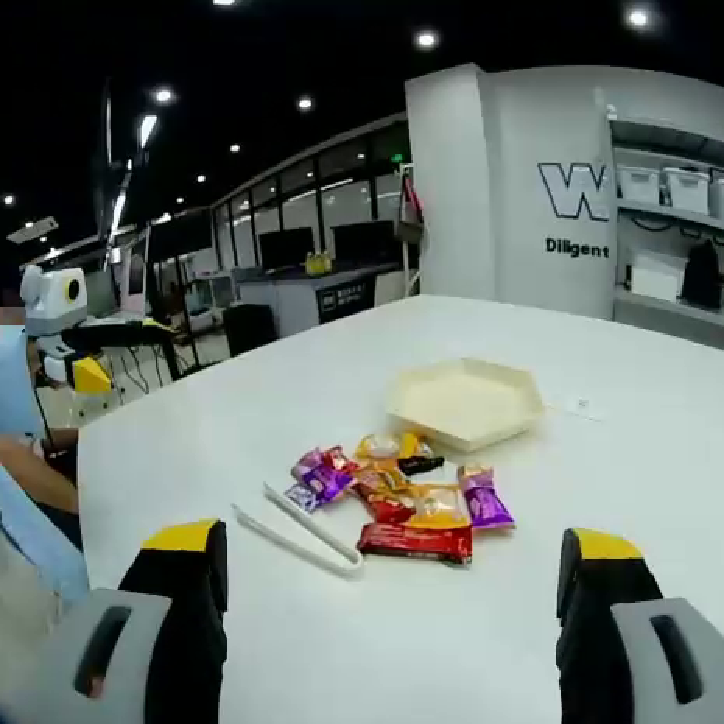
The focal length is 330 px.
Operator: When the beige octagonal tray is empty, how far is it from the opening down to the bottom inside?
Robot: 1.0 inches
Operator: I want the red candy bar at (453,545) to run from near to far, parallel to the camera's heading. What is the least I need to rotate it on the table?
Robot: 71°
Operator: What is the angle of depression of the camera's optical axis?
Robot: 21°
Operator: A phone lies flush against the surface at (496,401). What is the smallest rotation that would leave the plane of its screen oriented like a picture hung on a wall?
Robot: 87°
